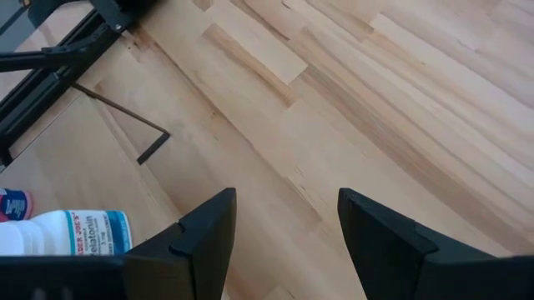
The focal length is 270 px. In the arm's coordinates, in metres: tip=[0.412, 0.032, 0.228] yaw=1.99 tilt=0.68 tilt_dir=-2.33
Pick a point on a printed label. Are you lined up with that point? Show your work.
Printed label: pixel (98, 230)
Where the gripper would land, going straight down: (331, 215)
Error right in the image ≈ -0.154 m
Error up in the image ≈ -0.016 m
Image right, in the arm's axes = (cos(yaw), sin(yaw)) = (cos(1.99), sin(1.99)) = (-0.407, 0.913)
Image up, in the arm's axes = (-sin(yaw), cos(yaw)) = (-0.913, -0.407)
Move = error right × image right + error up × image up = -0.154 × (-0.407, 0.913) + (-0.016) × (-0.913, -0.407) = (0.077, -0.134) m
Target = tip + move = (0.412, 0.032) + (0.077, -0.134) = (0.489, -0.102) m
Distance to move = √(0.077² + (-0.134)²) = 0.155 m
Lined up (within 0.02 m)? 0.155 ≥ 0.02, so no
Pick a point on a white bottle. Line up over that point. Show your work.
White bottle: pixel (63, 232)
Where the gripper would land, going straight down: (331, 215)
Error right in the image ≈ -0.154 m
Error up in the image ≈ -0.017 m
Image right, in the arm's axes = (cos(yaw), sin(yaw)) = (cos(1.99), sin(1.99)) = (-0.407, 0.913)
Image up, in the arm's axes = (-sin(yaw), cos(yaw)) = (-0.913, -0.407)
Move = error right × image right + error up × image up = -0.154 × (-0.407, 0.913) + (-0.017) × (-0.913, -0.407) = (0.078, -0.134) m
Target = tip + move = (0.412, 0.032) + (0.078, -0.134) = (0.490, -0.102) m
Distance to move = √(0.078² + (-0.134)²) = 0.155 m
Lined up before moving (within 0.02 m)? 0.155 ≥ 0.02, so no
